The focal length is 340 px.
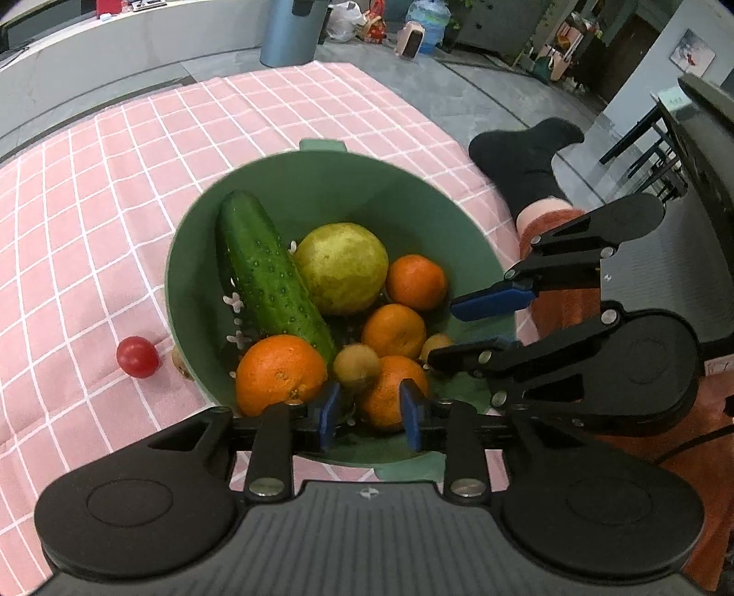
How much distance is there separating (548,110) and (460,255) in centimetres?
279.2

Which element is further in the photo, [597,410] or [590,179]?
[590,179]

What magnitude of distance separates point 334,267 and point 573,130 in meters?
0.451

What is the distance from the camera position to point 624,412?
8.7 centimetres

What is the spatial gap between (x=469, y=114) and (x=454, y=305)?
1655mm

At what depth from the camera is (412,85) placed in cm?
145.5

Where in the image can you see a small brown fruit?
(180, 362)

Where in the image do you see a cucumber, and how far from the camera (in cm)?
(266,275), 17.1 cm

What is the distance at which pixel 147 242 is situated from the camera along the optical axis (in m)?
0.225

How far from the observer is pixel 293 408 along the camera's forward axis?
0.109 meters

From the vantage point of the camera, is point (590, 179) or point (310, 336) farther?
point (590, 179)

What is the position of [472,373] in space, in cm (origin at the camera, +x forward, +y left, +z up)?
(16.6, -5.3, -3.5)

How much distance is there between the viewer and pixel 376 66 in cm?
147.0

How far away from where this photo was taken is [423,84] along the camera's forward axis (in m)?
1.505

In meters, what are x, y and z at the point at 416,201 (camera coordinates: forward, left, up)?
(0.234, -0.034, 0.073)

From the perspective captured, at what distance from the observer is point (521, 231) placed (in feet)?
1.133

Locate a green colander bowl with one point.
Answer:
[413, 193]

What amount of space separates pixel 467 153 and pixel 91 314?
1.532 ft

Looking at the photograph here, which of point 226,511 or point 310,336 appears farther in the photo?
point 310,336

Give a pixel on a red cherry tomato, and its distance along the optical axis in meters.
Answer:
(138, 356), 0.167 meters

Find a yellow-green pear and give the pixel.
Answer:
[342,266]

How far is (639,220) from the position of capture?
0.124 m
